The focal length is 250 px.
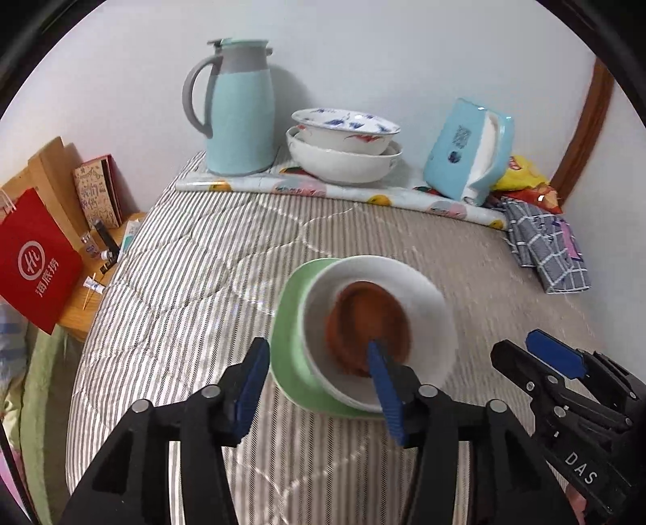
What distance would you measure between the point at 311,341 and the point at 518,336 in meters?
0.300

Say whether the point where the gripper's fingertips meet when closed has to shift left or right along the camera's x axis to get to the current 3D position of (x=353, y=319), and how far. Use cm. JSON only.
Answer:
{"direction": "right", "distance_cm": 2.5}

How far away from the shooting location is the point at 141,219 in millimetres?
543

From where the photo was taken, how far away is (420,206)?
0.366m

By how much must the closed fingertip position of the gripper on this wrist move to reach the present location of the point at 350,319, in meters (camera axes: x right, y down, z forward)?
(0.023, -0.006, 0.050)

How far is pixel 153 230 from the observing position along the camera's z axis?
0.297 m

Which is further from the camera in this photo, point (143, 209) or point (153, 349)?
point (143, 209)

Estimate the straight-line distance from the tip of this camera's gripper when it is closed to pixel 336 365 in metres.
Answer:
0.039

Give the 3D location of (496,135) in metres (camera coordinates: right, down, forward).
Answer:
(0.284, -0.232, 0.269)

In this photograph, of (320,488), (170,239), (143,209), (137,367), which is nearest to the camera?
(320,488)

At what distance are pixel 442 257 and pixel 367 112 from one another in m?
0.331

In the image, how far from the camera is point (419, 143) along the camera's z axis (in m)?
0.460

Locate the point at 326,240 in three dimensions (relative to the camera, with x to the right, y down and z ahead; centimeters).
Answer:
(0.9, -5.1, 31.4)

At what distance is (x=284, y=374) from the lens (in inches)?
6.79

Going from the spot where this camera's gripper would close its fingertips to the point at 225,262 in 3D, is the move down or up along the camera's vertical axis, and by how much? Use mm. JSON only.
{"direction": "up", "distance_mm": 56}

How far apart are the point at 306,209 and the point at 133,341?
284 millimetres

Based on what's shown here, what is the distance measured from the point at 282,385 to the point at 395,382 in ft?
0.343

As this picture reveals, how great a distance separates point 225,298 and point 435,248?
0.289m

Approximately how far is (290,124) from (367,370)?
48.2 cm

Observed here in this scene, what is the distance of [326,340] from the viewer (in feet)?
0.540

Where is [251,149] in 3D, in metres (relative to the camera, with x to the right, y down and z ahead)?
(-0.112, -0.216, 0.358)

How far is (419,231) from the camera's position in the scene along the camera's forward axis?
0.349m

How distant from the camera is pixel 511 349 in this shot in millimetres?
108

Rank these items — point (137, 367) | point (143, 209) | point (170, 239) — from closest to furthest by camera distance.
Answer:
point (137, 367) < point (170, 239) < point (143, 209)

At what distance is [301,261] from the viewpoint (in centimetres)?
29.1

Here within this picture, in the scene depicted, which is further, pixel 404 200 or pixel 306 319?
pixel 404 200
